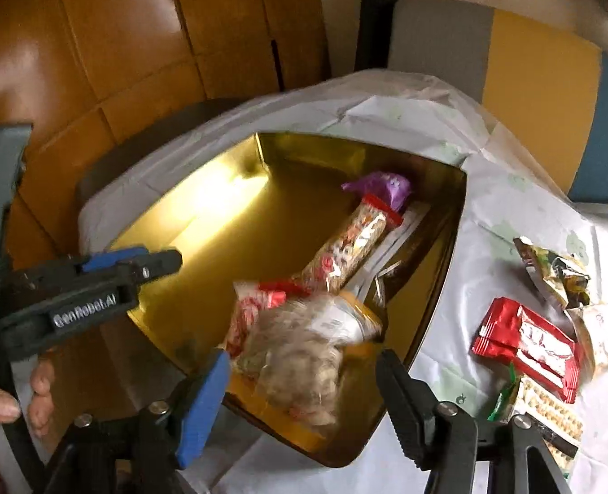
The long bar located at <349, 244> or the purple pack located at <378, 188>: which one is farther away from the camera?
the purple pack
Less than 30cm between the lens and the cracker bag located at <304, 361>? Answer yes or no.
yes
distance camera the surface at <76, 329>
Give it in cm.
8cm
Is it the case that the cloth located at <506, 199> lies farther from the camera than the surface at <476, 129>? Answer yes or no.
no
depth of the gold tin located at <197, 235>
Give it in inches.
11in
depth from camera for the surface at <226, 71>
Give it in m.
0.91m
